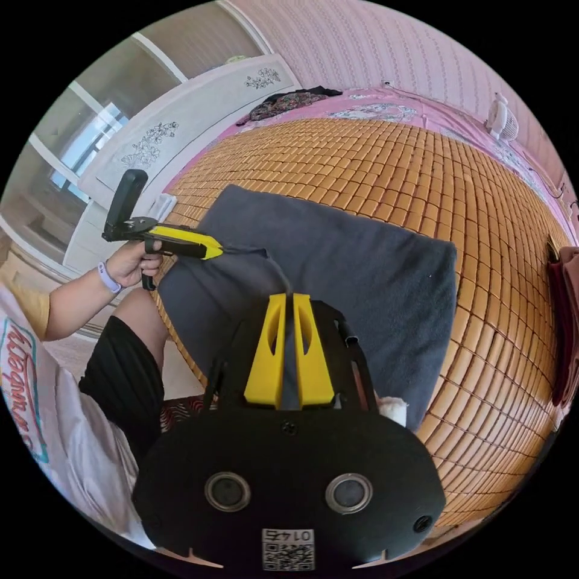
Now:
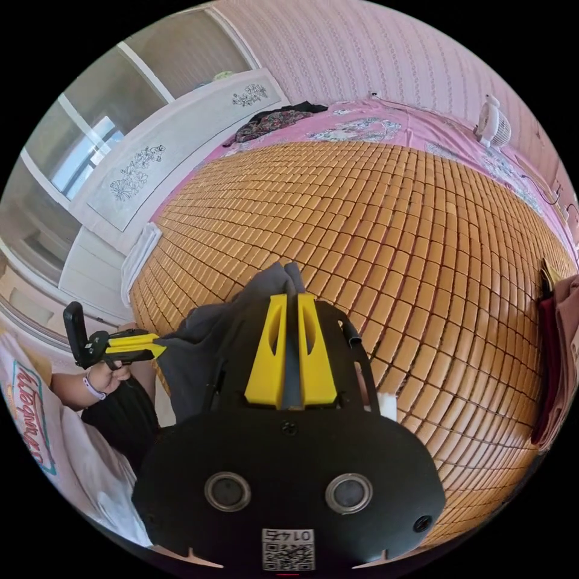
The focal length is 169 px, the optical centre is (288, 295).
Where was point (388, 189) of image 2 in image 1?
[412, 157]
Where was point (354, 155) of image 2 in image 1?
[376, 130]
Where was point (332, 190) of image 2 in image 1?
[360, 154]
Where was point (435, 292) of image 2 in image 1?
[464, 238]
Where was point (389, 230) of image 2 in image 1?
[418, 187]
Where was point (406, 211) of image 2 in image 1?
[430, 175]
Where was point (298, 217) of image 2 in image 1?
[331, 173]
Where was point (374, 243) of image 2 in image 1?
[406, 196]
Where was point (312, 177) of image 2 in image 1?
[339, 144]
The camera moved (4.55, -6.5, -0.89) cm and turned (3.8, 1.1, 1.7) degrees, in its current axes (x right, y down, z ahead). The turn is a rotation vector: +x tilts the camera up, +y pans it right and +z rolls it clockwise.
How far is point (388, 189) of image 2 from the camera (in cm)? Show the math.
Match in image 1: (412, 157)
Lens distortion: too large to triangulate
Estimated depth: about 22.9 cm
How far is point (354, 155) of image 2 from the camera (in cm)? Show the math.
Match in image 1: (376, 130)
Lens distortion: too large to triangulate
Estimated depth: about 29.3 cm
